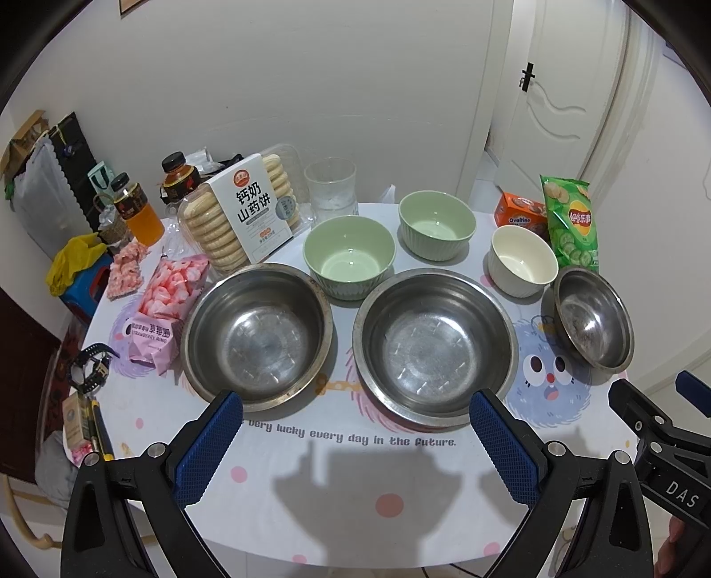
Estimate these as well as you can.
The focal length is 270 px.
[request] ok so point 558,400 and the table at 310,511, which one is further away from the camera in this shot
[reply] Point 558,400 is deeper.
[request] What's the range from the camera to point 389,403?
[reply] About 24.3cm.
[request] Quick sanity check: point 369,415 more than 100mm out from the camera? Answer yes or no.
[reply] yes
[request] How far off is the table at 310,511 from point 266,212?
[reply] Roughly 38.7cm.
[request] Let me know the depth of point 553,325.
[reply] 33.5cm.
